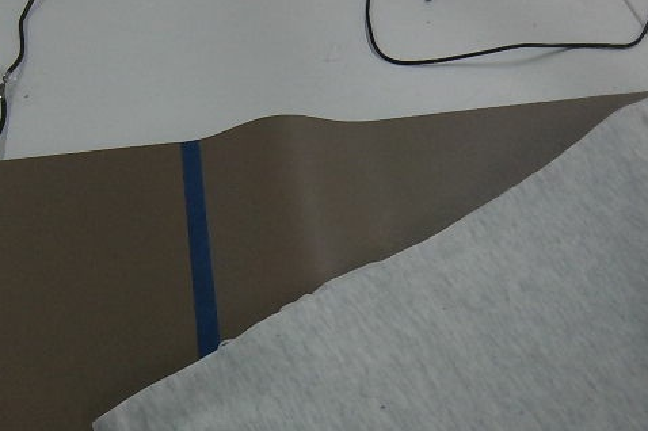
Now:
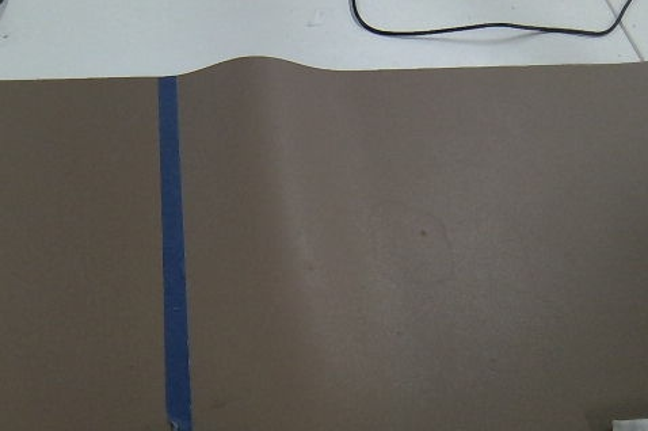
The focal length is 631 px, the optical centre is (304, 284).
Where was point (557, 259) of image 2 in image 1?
[603, 311]
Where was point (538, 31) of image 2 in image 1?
[563, 48]
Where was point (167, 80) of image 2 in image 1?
[190, 145]
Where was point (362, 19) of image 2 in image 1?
[381, 50]
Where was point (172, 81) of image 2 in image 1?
[195, 146]
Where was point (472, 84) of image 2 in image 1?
[500, 125]
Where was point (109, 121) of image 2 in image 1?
[133, 193]
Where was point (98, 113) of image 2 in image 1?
[122, 185]
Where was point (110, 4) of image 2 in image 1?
[127, 55]
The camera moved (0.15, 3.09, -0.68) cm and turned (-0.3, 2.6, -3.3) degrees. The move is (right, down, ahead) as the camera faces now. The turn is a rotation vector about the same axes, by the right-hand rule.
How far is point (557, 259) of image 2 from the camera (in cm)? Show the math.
Same point in image 1: (603, 311)
Lens distortion: small
Without the rotation = (603, 311) rotated by (0.3, -2.6, 3.3) degrees = (567, 323)
Shift in y = 323 - 259 = 64 px
Pixels from centre = 323 - 284 = 39 px
Depth = (focal length × move down - pixels from centre × move ahead) / shift = (631 × 3.09 - 39 × (-0.68)) / 64 = (1949.79 - (-26.52)) / 64 = 1976.31 / 64 = 30.9 cm
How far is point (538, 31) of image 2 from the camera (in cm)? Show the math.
Same point in image 1: (563, 48)
Lens distortion: small
Without the rotation = (563, 48) rotated by (0.3, -2.6, 3.3) degrees = (544, 63)
Shift in y = 63 - 31 = 32 px
Pixels from centre = 63 - 284 = -221 px
Depth = (focal length × move down - pixels from centre × move ahead) / shift = (631 × 3.09 - (-221) × (-0.68)) / 32 = (1949.79 - 150.28) / 32 = 1799.51 / 32 = 56.2 cm
